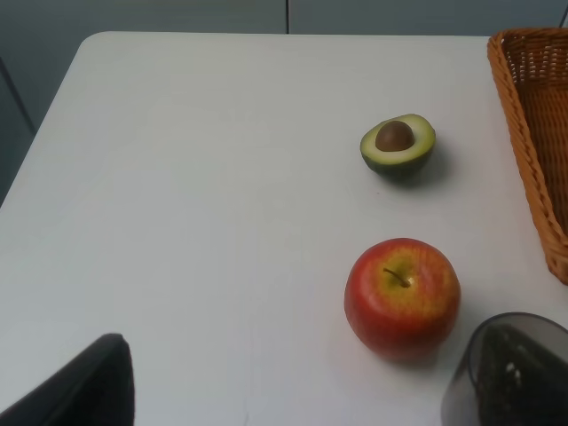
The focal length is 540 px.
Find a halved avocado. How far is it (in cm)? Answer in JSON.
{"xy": [398, 143], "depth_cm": 47.1}
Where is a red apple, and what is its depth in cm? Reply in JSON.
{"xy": [401, 297], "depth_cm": 34.7}
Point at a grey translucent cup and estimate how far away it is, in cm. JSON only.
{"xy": [510, 374], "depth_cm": 9.6}
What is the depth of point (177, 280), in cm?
42.9
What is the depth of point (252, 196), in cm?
48.4
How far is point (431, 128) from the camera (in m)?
0.49
